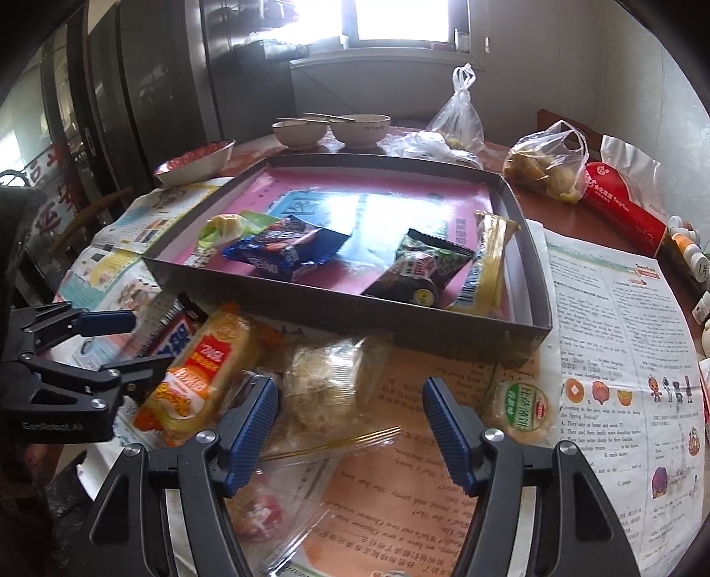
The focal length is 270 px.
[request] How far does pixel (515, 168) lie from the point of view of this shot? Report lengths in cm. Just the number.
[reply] 32.0
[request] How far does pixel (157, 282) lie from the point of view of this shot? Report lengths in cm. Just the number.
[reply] 20.2
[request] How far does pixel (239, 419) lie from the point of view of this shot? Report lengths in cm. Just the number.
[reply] 8.3
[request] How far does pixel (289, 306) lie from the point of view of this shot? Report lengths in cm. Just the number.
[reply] 16.1
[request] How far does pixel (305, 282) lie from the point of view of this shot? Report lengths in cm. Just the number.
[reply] 18.8
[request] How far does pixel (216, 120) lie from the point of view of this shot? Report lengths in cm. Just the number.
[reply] 70.1
